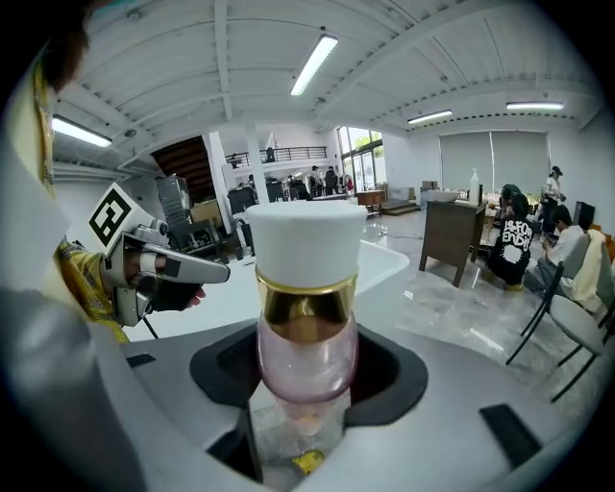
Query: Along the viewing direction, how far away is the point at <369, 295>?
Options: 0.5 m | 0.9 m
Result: 0.5 m
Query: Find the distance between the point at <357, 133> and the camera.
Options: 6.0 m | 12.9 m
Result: 6.0 m
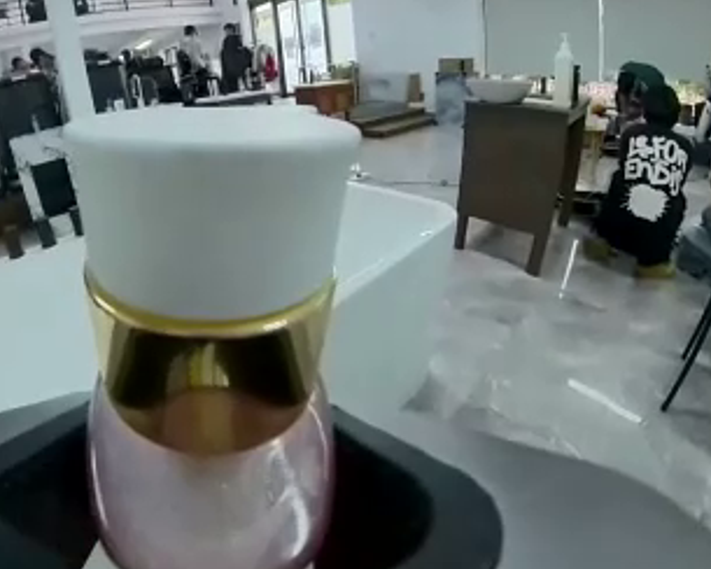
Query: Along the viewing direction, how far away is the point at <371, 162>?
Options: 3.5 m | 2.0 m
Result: 3.5 m
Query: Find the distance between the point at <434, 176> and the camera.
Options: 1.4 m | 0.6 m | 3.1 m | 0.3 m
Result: 3.1 m
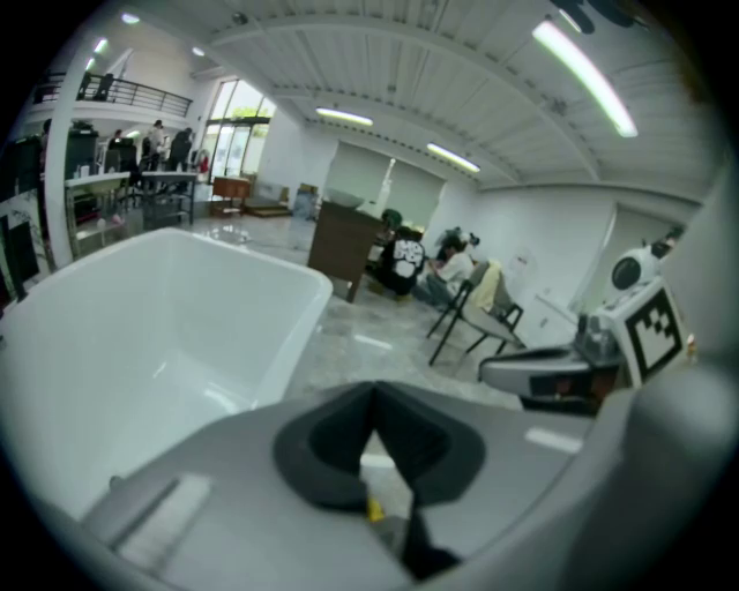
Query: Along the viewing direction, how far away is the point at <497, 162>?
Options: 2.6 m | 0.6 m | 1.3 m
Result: 2.6 m
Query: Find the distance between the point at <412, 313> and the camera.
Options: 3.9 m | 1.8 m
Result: 1.8 m
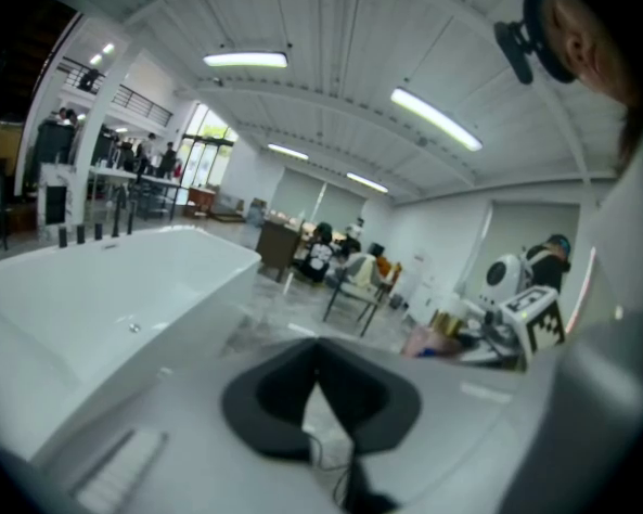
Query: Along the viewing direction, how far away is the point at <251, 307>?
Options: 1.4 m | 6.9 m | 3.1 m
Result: 1.4 m
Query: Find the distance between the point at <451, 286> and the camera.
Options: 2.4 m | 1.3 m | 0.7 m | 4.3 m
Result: 2.4 m
